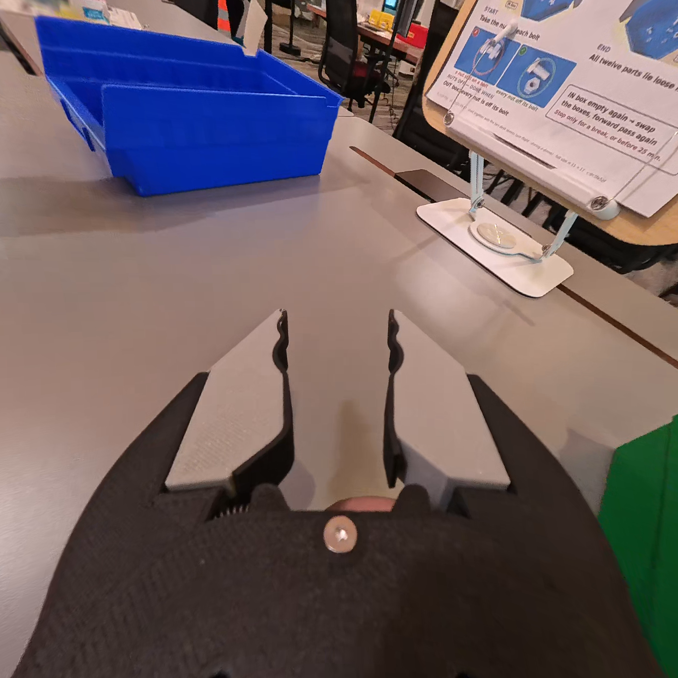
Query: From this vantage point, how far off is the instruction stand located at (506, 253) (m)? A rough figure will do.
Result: 0.42 m
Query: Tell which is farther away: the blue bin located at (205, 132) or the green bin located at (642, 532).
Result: the blue bin
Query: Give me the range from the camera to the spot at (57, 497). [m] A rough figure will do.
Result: 0.15 m
